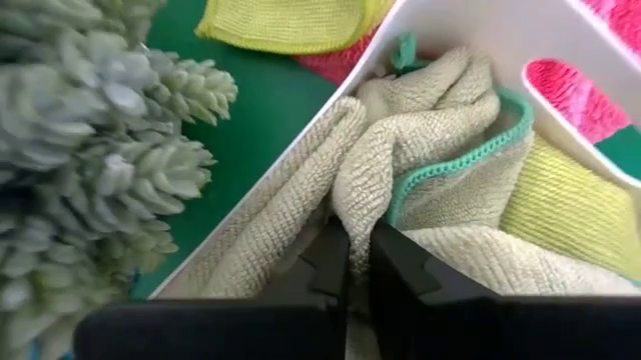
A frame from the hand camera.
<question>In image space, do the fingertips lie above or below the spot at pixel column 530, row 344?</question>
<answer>Above</answer>
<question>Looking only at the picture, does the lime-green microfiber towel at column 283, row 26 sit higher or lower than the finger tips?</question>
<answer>Higher</answer>
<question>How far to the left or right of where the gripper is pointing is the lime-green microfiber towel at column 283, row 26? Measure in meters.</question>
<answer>Left 0.027 m</answer>
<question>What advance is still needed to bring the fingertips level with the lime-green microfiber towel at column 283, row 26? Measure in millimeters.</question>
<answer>About 67 mm</answer>
